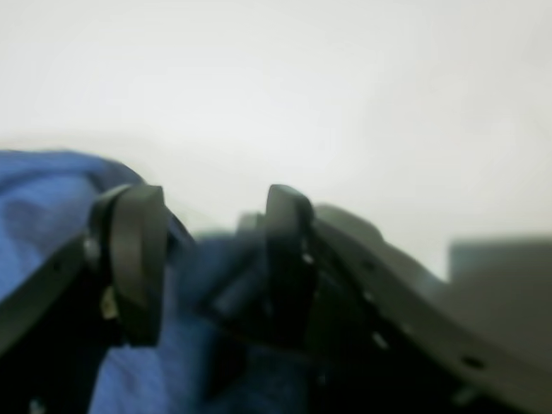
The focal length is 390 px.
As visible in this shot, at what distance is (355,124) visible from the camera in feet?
0.458

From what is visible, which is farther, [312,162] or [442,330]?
[312,162]

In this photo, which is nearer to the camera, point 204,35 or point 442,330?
point 442,330

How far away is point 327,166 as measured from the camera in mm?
144

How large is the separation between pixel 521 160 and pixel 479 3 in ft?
0.156

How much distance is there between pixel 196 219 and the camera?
0.562 feet

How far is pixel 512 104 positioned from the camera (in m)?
0.118

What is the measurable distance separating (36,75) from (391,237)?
24.1 cm

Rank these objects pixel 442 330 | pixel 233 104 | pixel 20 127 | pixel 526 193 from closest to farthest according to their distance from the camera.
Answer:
pixel 442 330 < pixel 526 193 < pixel 233 104 < pixel 20 127

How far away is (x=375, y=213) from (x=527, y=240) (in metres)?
0.042

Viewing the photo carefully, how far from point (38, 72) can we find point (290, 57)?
0.599ft

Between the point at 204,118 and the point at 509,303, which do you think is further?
the point at 204,118

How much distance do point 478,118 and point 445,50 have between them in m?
0.024

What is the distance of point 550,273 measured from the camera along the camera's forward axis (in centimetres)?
11.3

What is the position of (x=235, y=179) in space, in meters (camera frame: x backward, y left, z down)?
(-0.164, 0.018, -0.012)

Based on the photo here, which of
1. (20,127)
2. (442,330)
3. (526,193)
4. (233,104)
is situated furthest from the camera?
(20,127)

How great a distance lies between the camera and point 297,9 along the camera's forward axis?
0.151 meters

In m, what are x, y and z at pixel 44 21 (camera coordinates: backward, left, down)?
(-0.236, 0.147, -0.118)

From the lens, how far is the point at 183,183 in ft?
0.585

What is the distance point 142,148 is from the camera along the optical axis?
0.630 ft

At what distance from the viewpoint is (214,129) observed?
17.0cm

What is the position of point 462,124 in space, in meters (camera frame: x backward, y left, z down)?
(-0.124, -0.055, -0.024)

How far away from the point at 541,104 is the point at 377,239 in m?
0.058
